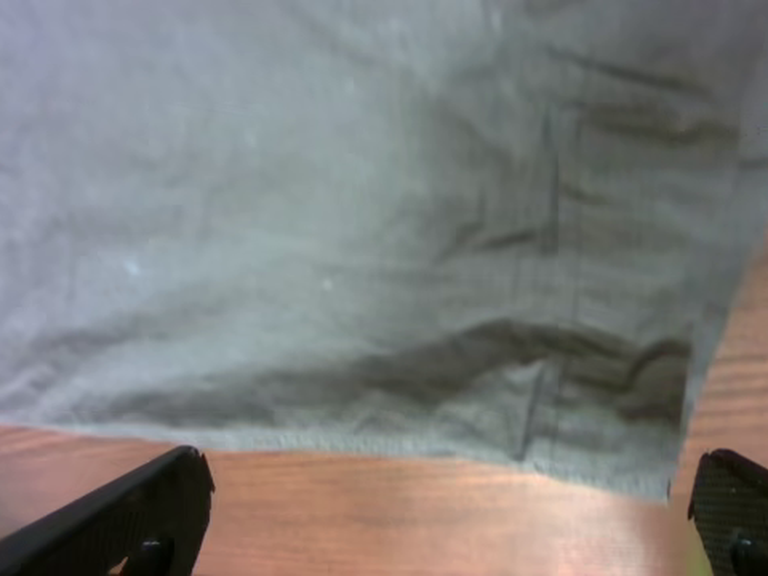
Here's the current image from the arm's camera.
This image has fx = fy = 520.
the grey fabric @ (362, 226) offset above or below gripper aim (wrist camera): Up 1.0 centimetres.
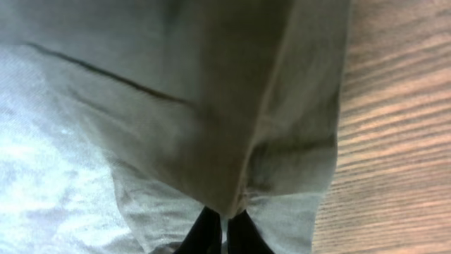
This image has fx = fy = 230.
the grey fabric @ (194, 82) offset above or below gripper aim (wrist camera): Up 5.4 centimetres.
